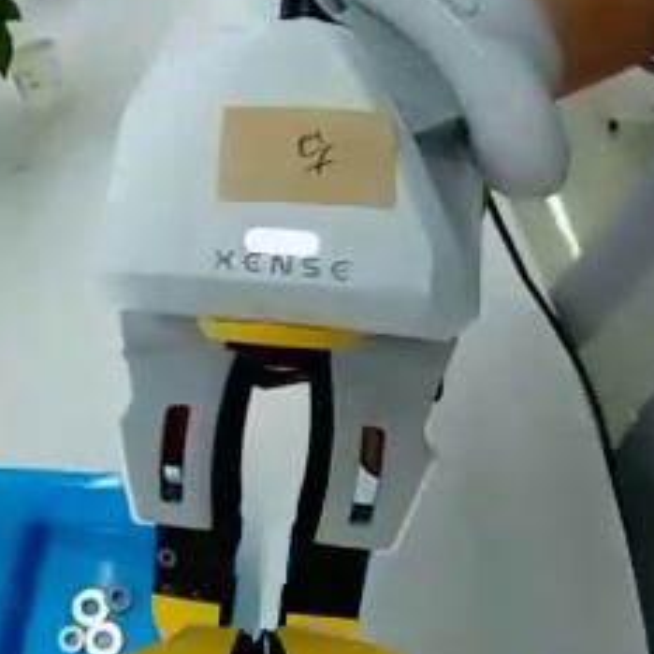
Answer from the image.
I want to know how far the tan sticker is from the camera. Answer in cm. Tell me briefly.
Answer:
The camera depth at the tan sticker is 8.1 centimeters.
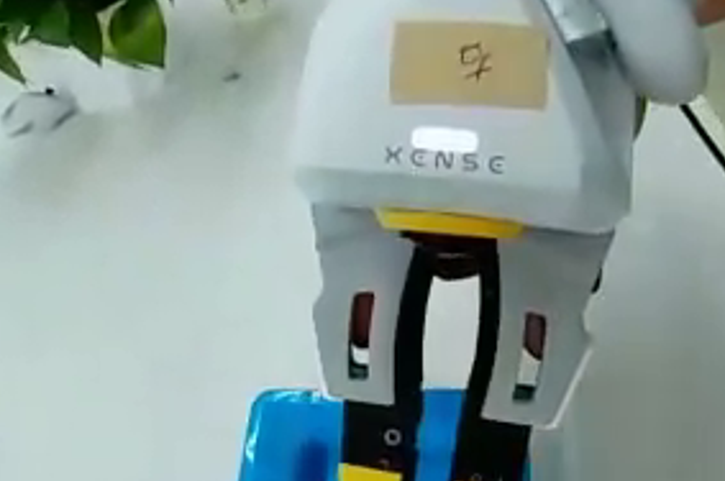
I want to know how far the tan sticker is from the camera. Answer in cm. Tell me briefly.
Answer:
The camera depth at the tan sticker is 8.5 centimeters.
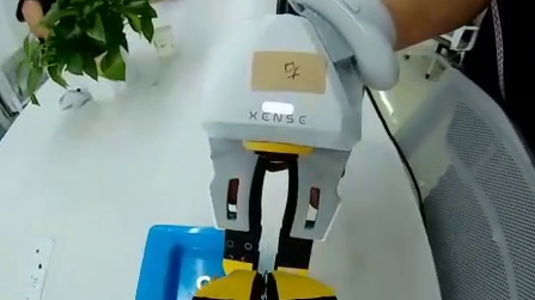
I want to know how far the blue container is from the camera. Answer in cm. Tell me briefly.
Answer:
The camera depth at the blue container is 28.7 centimeters.
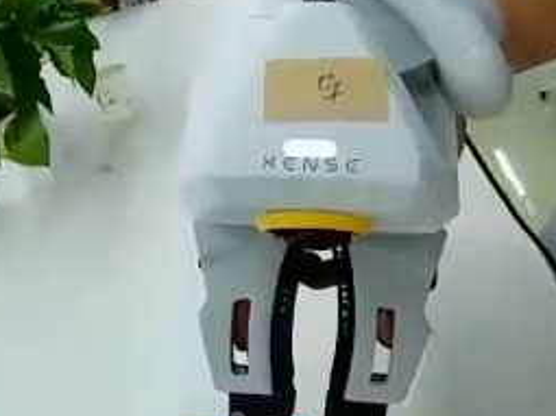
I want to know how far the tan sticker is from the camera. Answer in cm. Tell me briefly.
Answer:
The camera depth at the tan sticker is 8.9 centimeters.
